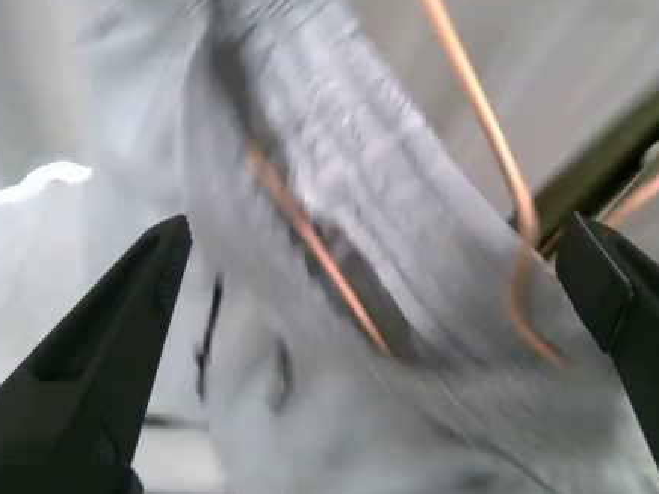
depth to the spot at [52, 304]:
1.036 metres.
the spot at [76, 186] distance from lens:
1.201 metres.
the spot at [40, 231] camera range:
1.111 metres.
